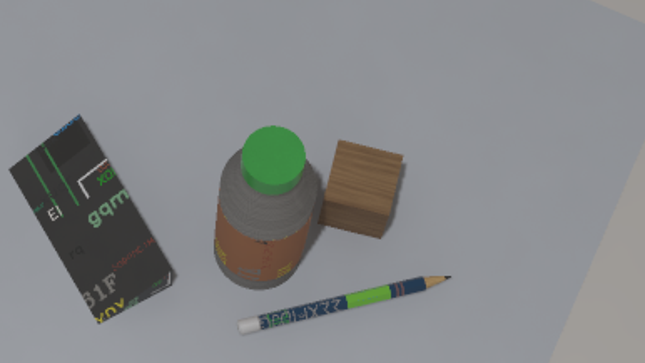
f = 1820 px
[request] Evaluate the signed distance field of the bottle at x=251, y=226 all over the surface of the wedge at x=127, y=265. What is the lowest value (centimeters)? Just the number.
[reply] 3
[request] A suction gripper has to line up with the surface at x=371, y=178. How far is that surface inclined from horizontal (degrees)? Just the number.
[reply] 0
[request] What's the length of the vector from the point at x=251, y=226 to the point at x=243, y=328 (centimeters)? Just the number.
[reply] 9
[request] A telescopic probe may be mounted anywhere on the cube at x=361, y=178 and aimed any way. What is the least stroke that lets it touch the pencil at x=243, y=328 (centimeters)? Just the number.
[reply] 3
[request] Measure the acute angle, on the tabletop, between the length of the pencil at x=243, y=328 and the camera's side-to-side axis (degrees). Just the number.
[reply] 16
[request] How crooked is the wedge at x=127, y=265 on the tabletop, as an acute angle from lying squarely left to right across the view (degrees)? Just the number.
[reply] 59
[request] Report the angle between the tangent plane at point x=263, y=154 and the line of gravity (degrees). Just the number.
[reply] 90
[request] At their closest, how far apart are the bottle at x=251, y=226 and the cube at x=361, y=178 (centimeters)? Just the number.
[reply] 1
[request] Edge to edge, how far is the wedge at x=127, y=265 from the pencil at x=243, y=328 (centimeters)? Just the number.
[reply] 4
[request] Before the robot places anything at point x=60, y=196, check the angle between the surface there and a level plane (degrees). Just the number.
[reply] 29
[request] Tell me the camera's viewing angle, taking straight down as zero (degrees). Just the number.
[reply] 23
